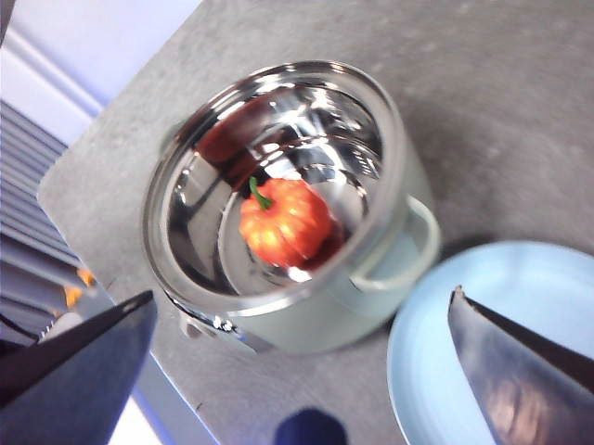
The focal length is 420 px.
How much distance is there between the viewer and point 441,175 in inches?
16.72

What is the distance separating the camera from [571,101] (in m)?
0.403

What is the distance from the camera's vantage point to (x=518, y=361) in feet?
0.277

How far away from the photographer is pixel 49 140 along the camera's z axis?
1347 mm

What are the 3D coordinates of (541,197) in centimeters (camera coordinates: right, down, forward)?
(21.1, -2.1, 37.4)

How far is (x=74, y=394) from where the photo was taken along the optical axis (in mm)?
75

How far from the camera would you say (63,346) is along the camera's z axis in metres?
0.077

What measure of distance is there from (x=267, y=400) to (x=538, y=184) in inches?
12.53

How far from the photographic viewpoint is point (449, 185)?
41.6 cm

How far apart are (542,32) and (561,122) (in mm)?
123

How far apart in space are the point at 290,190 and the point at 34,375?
301 millimetres

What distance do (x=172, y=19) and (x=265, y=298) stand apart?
1225 millimetres

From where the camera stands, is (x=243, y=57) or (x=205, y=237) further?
(x=243, y=57)

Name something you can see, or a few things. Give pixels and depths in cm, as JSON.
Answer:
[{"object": "orange pumpkin", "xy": [285, 222], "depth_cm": 35.0}, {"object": "steamer", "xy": [371, 287], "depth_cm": 27.8}, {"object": "blue plate", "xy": [538, 291], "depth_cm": 33.9}]

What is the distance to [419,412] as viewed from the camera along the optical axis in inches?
13.07

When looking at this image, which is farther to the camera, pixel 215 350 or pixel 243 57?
pixel 243 57

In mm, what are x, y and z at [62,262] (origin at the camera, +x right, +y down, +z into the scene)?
(-903, 156, 1571)

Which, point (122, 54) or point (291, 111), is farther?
point (122, 54)
